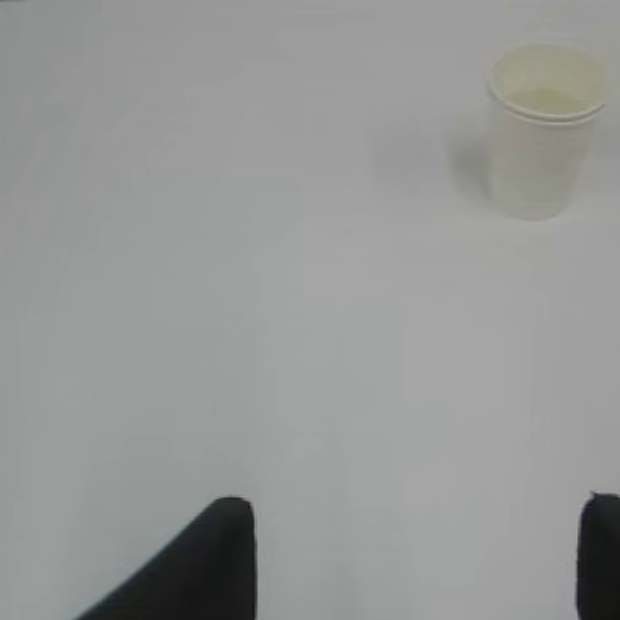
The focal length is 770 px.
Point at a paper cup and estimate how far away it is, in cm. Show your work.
Location: (548, 87)
Edges: (547, 44), (547, 217)
Apparent size = 217 − 44 = 173 px
True size ≈ 10.1 cm
Distance = focal length × true size / apparent size = 770 × 10.1 / 173 = 45.0 cm
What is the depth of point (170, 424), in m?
0.394
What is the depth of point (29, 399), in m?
0.403
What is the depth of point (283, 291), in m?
0.450
